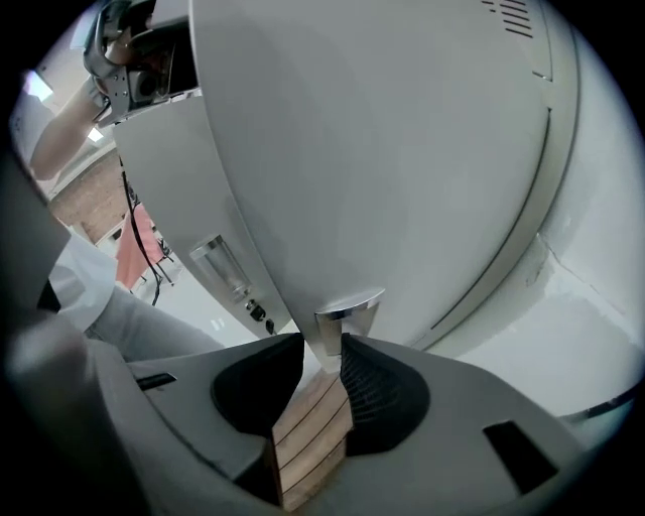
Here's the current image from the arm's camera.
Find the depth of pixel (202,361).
Approx. 4.6 centimeters
